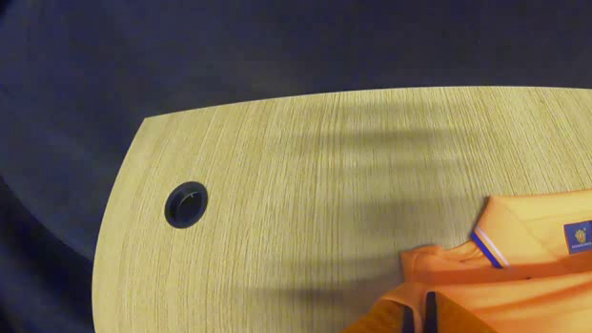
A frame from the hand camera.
<question>For this image, determine the depth of the spot at pixel <301, 315>.</question>
<answer>around 22 cm</answer>
<question>Camera-to-spot at pixel <429, 248> range?</question>
<answer>around 21 cm</answer>
<question>I need to know which of the spot at pixel <258, 31> and the spot at pixel <378, 332> is farther from the camera.</question>
<answer>the spot at pixel <258, 31></answer>
<question>Looking at this photo, what's the depth of the spot at pixel <187, 246>?</question>
<answer>around 29 cm</answer>
<question>Depth estimate for the spot at pixel <184, 37>, please.</question>
<answer>around 28 cm</answer>
